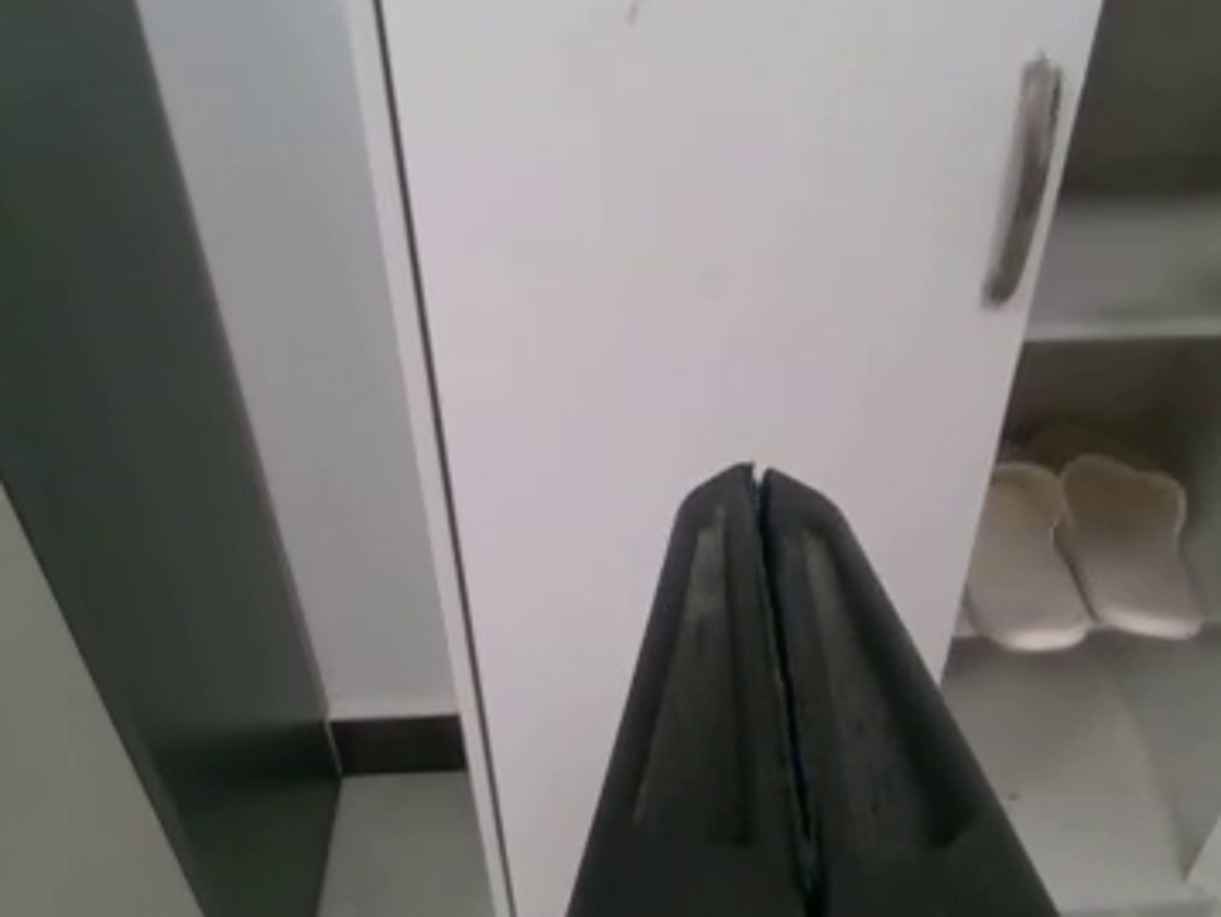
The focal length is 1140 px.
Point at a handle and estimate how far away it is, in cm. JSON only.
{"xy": [1038, 80], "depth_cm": 40.4}
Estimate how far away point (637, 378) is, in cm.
47.6
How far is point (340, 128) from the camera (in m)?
0.68
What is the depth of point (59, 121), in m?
0.54
